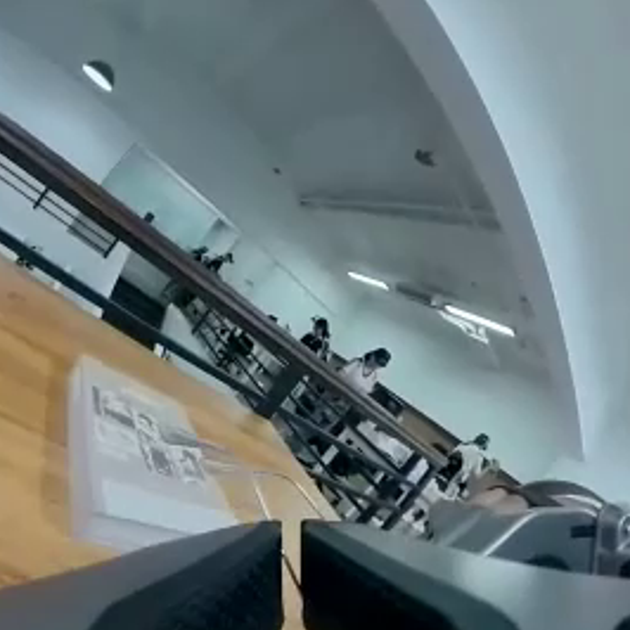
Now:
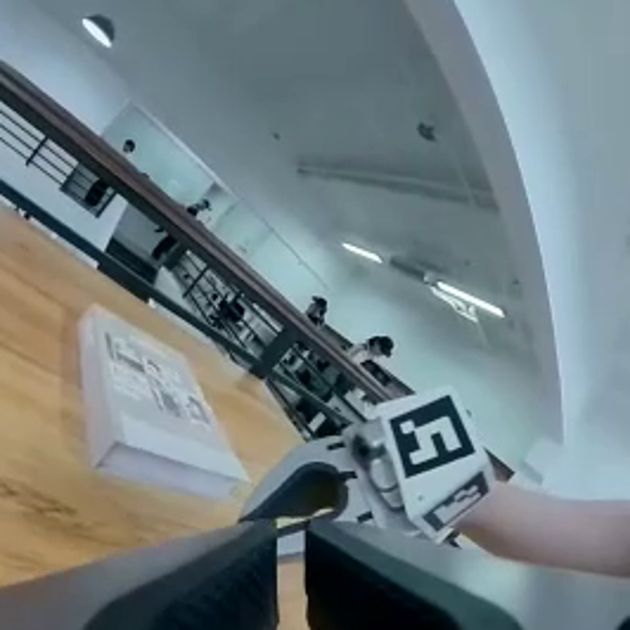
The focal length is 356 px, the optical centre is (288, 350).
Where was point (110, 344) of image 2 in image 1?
[97, 399]
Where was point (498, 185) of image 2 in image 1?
[499, 206]
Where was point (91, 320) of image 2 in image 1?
[79, 374]
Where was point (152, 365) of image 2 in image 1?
[144, 419]
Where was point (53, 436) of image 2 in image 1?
[32, 504]
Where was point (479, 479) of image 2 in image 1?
moved
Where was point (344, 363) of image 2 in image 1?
[354, 396]
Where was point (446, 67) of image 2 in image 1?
[438, 91]
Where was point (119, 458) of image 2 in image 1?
[100, 527]
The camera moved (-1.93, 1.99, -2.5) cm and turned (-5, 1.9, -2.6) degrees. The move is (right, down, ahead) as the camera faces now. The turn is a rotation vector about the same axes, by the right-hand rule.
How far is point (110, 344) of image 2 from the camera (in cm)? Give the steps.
Match in image 1: (97, 399)
Lens distortion: too large to triangulate
Depth ≈ 39.3 cm
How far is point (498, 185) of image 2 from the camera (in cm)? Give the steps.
Match in image 1: (499, 206)
Lens distortion: too large to triangulate
Depth ≈ 149.7 cm
